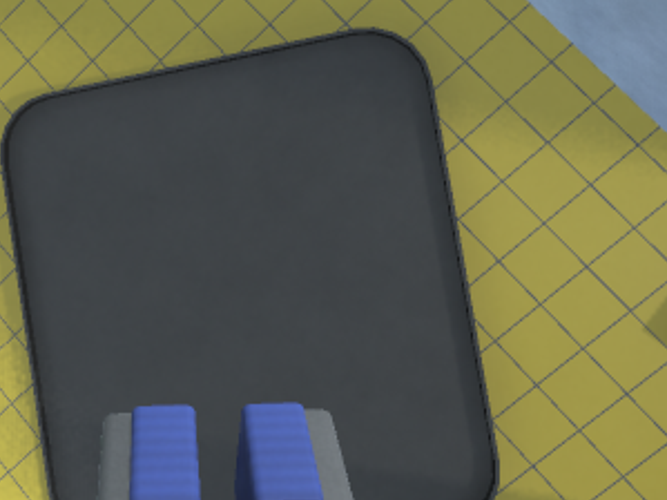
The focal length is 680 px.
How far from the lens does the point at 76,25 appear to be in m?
0.419

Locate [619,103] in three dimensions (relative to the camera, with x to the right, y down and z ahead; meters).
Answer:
(0.155, -0.084, 0.424)

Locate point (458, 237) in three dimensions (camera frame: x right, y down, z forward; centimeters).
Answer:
(6.8, -0.8, 41.9)

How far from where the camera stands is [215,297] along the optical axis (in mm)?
428

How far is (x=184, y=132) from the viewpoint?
1.382ft

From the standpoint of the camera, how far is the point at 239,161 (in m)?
0.423

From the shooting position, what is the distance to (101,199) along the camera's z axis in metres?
0.424

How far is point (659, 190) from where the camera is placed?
0.427 meters

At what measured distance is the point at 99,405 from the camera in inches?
17.04

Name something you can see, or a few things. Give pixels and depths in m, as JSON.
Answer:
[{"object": "tray", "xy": [255, 273], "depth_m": 0.427}]

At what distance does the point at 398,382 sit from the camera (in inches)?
16.99
